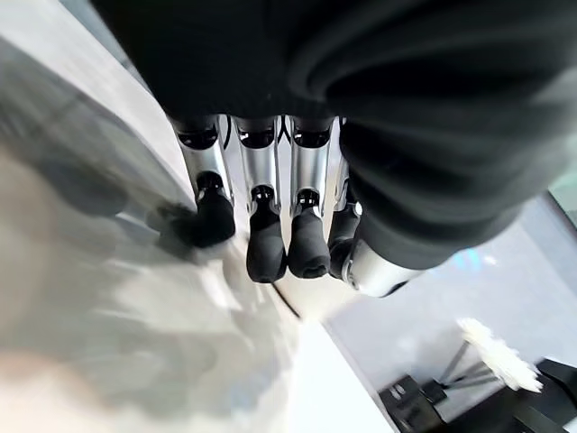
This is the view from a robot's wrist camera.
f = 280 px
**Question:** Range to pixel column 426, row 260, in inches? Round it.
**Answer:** 3

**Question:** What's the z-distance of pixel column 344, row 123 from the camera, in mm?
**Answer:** 63

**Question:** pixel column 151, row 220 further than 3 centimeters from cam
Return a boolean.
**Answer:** True

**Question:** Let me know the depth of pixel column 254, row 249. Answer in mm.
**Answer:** 105

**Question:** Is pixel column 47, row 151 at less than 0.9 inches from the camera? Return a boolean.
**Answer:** False

